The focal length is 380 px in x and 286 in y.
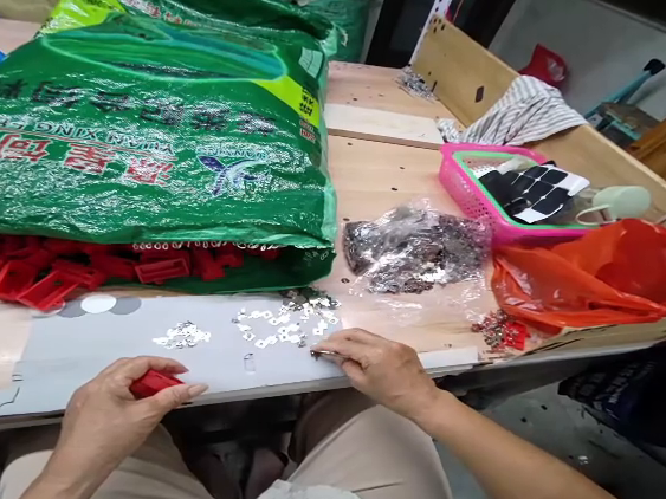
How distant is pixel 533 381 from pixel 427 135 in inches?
28.03

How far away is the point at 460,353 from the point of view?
441 millimetres

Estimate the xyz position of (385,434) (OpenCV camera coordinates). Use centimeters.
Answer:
(6.2, 28.1, 40.0)

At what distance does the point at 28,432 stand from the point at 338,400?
1.155 feet

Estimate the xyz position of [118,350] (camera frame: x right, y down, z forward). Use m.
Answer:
(-0.219, 0.138, 0.369)

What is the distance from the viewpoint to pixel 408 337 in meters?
0.445

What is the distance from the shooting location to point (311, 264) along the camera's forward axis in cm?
46.7

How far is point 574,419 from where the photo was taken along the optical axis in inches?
41.31

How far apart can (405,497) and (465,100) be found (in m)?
1.056

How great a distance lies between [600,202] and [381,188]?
13.04 inches

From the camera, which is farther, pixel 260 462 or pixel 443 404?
pixel 260 462

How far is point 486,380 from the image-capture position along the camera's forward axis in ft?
2.593

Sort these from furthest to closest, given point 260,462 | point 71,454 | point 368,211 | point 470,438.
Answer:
point 260,462 > point 368,211 > point 470,438 > point 71,454

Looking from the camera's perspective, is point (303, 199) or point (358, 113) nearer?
point (303, 199)

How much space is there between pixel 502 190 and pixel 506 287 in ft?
0.730

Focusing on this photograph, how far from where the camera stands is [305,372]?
38.1 cm

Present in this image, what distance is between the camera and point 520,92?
0.789 metres

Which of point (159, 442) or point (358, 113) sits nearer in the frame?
point (159, 442)

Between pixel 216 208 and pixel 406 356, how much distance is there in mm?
305

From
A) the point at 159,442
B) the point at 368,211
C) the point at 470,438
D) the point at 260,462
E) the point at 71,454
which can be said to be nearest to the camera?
the point at 71,454

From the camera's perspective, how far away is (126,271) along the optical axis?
436mm

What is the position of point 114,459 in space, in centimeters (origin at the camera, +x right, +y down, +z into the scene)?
(-15.6, 19.9, 24.4)

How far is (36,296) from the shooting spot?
1.259ft
